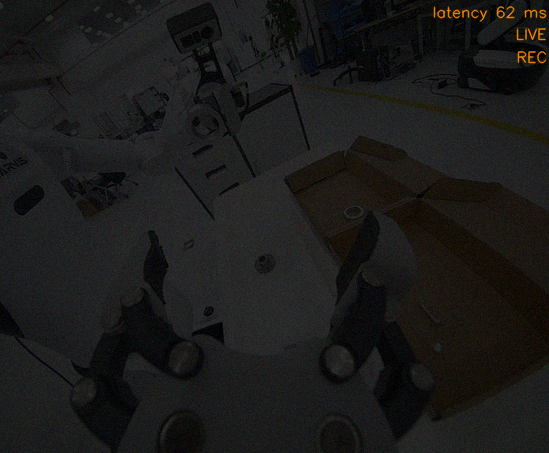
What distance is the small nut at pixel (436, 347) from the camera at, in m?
0.29
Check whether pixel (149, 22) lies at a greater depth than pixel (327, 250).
Yep.
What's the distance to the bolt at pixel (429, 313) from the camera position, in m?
0.33
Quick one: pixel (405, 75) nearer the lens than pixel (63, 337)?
Nope.
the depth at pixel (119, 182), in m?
3.71
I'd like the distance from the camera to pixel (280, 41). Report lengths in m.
5.05
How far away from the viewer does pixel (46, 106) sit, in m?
5.03
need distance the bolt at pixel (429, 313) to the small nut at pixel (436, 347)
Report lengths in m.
0.05
